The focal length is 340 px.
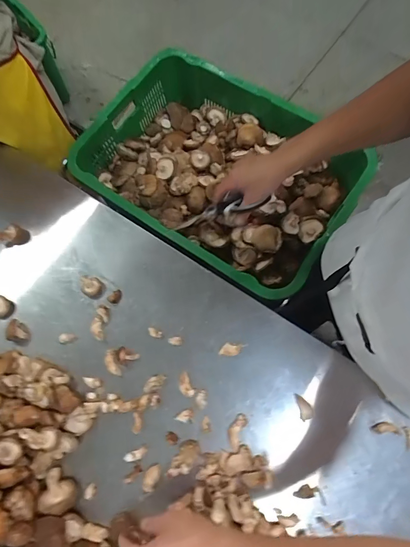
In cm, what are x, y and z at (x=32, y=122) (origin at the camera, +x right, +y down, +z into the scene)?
(-38.9, -34.1, 77.6)

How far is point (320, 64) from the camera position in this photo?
1.682 metres

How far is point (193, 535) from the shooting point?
1.352ft

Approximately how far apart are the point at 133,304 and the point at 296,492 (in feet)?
1.400

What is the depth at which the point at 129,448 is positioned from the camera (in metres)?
0.588

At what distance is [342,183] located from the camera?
35.50 inches

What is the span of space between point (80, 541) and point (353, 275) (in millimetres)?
581

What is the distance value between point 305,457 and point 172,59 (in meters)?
0.957

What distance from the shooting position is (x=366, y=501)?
55.1 cm

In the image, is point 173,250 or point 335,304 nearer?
point 335,304

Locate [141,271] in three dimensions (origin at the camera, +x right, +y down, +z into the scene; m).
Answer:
(-0.129, -0.005, 0.694)

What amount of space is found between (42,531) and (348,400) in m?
0.550

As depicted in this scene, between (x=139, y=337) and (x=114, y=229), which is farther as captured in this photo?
(x=114, y=229)

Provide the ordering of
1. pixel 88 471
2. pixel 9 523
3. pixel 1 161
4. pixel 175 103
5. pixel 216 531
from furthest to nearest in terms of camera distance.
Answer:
1. pixel 175 103
2. pixel 1 161
3. pixel 88 471
4. pixel 9 523
5. pixel 216 531

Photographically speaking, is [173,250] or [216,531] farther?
[173,250]

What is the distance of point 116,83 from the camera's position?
1.642 metres

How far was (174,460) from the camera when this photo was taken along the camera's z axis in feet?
1.882

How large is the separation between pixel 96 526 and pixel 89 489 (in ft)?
0.177

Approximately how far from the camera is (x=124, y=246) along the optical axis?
0.709 metres

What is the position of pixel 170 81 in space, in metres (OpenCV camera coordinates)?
(-0.095, -0.525, 0.942)

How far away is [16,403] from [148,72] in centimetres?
81.6

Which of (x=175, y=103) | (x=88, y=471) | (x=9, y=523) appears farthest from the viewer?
(x=175, y=103)

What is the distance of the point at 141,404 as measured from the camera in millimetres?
603
